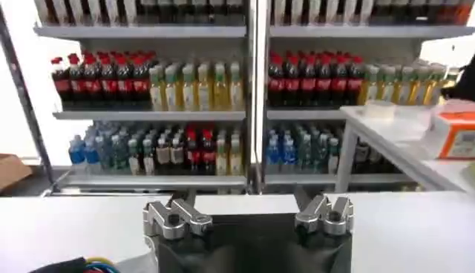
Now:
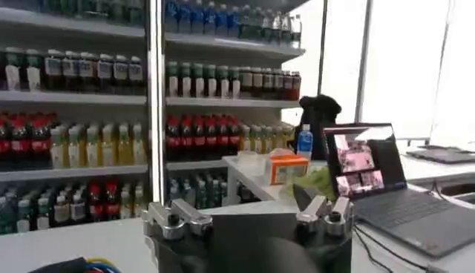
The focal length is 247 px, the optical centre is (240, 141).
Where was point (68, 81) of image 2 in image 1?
[163, 12]
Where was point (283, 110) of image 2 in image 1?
[424, 44]
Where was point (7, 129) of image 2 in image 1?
[112, 68]
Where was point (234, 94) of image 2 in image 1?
[362, 19]
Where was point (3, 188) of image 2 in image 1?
[117, 125]
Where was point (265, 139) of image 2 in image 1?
[399, 85]
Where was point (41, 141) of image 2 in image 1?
[141, 81]
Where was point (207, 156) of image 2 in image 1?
[315, 105]
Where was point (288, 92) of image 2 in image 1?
[450, 12]
